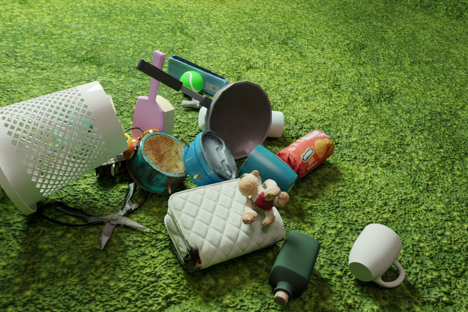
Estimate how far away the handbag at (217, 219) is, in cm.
73.2
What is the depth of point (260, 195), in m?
0.666
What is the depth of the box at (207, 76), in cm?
117.8
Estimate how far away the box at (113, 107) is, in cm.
91.0
